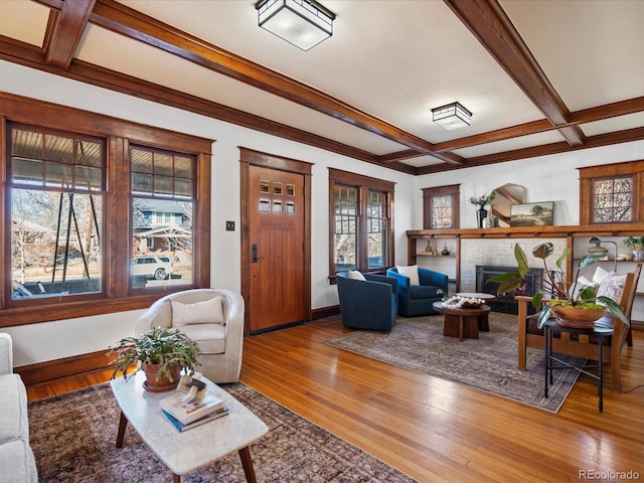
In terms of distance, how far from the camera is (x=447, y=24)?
259cm

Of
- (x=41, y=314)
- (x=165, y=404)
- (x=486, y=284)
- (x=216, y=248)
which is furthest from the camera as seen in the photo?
(x=486, y=284)

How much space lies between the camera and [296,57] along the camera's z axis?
10.1ft

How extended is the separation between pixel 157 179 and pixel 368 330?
3.23 meters

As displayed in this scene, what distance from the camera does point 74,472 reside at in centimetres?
185

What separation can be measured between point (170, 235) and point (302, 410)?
96.7 inches

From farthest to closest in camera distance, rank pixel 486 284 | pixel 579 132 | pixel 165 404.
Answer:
pixel 486 284, pixel 579 132, pixel 165 404

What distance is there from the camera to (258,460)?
196 cm

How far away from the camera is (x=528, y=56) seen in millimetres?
2980

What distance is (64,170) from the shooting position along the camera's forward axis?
3227 mm

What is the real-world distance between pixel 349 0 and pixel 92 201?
2.94m

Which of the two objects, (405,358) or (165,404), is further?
(405,358)

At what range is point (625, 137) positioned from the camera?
16.6ft

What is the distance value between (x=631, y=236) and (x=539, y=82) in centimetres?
315

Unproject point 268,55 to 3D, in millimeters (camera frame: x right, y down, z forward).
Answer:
(-475, -1638, 3037)

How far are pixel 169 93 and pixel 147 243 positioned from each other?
5.35 ft

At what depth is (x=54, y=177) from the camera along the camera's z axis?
10.4ft

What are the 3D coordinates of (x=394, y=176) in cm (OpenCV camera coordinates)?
(149, -133, 705)

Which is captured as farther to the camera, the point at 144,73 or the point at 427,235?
the point at 427,235

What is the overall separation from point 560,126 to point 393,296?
3.08m

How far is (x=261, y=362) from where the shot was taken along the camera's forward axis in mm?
3521

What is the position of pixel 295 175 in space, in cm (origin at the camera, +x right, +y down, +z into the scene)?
(-40, -98, 512)

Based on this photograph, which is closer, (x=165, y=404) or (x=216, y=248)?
(x=165, y=404)
